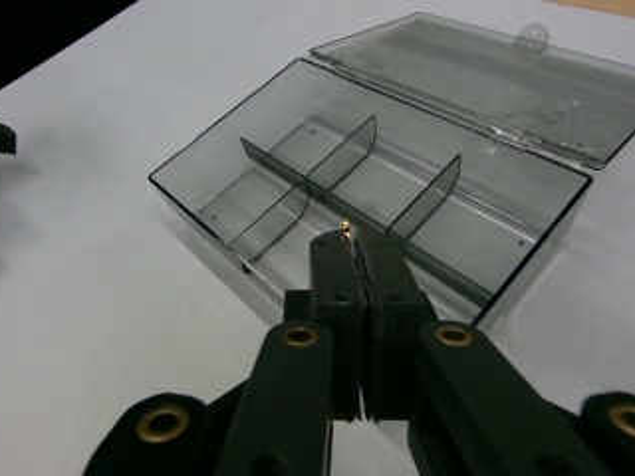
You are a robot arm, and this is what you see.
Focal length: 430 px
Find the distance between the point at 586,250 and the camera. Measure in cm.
Approximately 20.8 cm.
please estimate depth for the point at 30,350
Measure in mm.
245 mm or so.
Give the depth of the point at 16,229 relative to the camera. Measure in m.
It's 0.309 m away.
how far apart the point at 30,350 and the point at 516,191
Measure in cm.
About 28.1 cm, straight-line.
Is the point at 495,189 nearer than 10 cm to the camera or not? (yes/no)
No.
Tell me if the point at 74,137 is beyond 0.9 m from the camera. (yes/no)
No.
